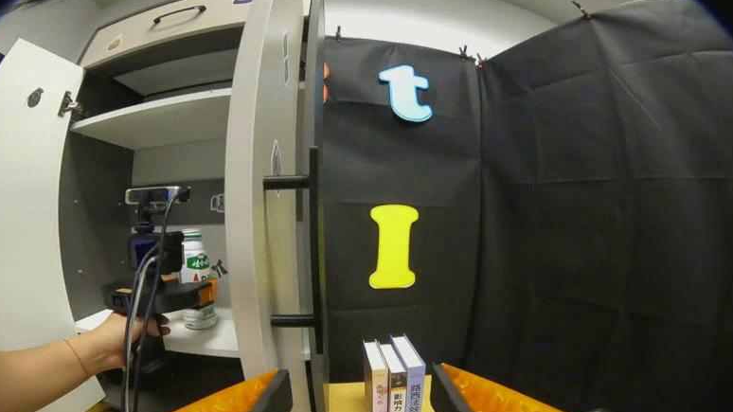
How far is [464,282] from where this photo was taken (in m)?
1.08

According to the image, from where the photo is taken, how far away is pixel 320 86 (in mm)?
435

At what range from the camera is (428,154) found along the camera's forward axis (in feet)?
3.52

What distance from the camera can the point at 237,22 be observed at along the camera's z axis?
1.325 ft

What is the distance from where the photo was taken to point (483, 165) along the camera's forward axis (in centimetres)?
111.5

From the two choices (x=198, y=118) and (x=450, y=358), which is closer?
(x=198, y=118)

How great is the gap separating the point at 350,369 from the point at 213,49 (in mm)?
1185

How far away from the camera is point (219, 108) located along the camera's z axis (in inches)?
18.15

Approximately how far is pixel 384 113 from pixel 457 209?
1.572ft

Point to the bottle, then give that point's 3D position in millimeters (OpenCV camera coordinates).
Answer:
(197, 318), at (-311, 227, 456)

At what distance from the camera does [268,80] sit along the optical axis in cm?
18.4

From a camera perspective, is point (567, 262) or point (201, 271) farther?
point (567, 262)

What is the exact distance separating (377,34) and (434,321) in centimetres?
135.4

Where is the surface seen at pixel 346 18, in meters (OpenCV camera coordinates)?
(-0.078, -0.954, 1.105)

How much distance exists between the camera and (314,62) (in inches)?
15.55

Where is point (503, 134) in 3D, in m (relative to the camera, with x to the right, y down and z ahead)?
(0.506, -0.309, 1.020)

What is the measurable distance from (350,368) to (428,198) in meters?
0.77

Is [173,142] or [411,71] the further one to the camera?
[411,71]
